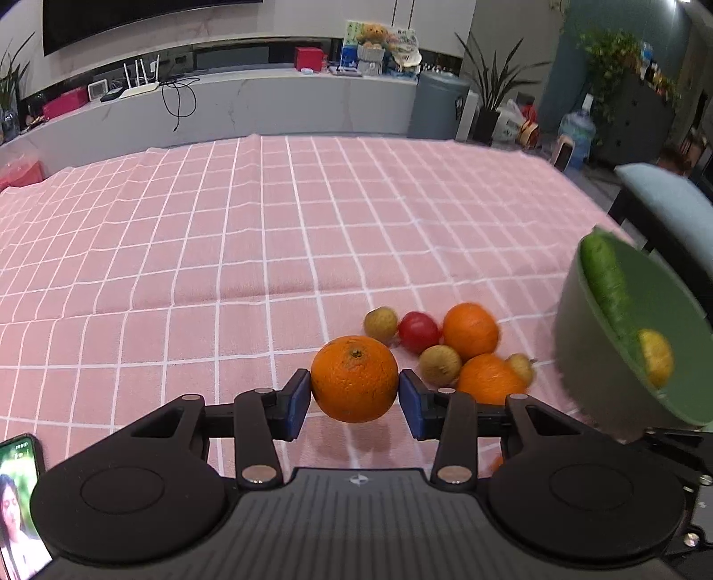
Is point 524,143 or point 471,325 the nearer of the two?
point 471,325

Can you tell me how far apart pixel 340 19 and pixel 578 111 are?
1676 mm

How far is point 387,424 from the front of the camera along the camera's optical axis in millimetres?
195

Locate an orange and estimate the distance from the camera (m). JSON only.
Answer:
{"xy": [354, 379], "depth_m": 0.135}

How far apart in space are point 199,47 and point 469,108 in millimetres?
1471

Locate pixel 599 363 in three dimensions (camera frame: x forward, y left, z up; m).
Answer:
(0.168, -0.153, -0.042)

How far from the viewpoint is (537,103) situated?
5.974ft

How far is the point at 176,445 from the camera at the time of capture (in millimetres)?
63

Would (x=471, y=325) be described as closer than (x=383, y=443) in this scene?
No

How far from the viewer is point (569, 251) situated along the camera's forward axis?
358 millimetres

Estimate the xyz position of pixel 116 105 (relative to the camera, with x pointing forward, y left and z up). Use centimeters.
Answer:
(102.3, 111.8, 88.2)

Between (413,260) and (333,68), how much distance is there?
158.1cm

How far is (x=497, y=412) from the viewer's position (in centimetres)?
9.4

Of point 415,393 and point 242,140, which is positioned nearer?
point 415,393

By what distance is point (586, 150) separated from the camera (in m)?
1.727

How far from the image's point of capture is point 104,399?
6.68 inches

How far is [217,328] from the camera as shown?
0.224 meters

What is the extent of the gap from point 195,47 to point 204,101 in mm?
389
